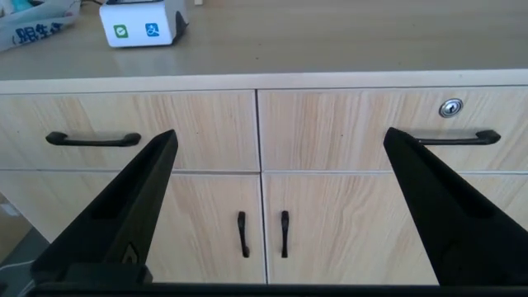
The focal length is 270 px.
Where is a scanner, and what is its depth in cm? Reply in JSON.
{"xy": [141, 22], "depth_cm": 35.2}
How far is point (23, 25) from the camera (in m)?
0.42
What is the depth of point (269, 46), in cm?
35.3
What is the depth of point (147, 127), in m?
0.34
